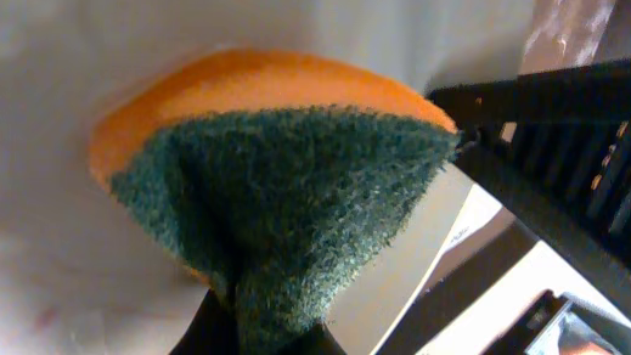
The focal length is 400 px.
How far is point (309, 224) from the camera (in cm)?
6.8
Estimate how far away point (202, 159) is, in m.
0.066
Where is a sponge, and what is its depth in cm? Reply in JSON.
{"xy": [269, 159], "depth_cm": 6.4}
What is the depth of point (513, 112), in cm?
9.9
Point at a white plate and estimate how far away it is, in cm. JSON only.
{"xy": [43, 10], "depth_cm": 5.9}
